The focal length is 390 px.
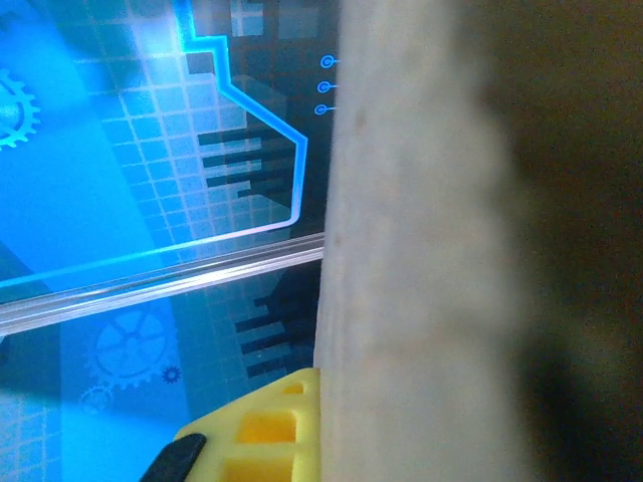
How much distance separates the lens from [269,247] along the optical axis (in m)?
0.792

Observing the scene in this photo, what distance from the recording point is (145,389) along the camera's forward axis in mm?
656

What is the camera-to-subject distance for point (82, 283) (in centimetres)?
69.4

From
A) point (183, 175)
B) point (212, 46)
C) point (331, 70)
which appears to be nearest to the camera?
point (212, 46)

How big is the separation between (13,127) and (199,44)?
0.734 feet

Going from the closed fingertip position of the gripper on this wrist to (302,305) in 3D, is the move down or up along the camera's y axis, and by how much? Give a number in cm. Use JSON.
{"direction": "down", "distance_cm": 8.4}

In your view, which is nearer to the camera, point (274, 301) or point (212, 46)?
point (212, 46)

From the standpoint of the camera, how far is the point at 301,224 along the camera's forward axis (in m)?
0.772

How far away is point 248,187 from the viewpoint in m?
0.634

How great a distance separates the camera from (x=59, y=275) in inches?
25.82

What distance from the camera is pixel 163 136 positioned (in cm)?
50.0

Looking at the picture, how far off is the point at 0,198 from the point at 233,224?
0.326 metres

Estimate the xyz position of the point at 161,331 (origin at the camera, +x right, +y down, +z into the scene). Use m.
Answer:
(-0.293, 0.157, 0.710)

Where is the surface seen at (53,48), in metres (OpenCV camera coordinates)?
(-0.261, -0.191, 0.378)

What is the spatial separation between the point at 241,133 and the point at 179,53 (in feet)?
0.445

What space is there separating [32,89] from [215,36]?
196 mm

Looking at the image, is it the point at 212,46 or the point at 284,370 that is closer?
the point at 212,46

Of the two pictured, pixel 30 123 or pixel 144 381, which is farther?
pixel 144 381

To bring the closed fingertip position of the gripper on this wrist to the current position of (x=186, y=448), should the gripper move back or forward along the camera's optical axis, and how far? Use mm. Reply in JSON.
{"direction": "back", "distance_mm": 34}

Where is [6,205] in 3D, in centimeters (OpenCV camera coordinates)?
(-41.2, -5.2, 50.7)

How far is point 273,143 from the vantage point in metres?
0.572

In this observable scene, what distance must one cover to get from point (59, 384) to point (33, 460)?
0.110 m

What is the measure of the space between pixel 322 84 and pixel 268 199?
0.227 m

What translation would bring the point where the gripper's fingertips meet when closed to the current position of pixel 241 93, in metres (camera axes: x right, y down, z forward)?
(-0.102, -0.222, 0.393)

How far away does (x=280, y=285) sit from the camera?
789 millimetres

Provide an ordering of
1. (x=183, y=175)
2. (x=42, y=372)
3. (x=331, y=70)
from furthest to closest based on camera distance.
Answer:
(x=42, y=372) → (x=183, y=175) → (x=331, y=70)

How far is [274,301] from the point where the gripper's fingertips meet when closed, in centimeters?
68.6
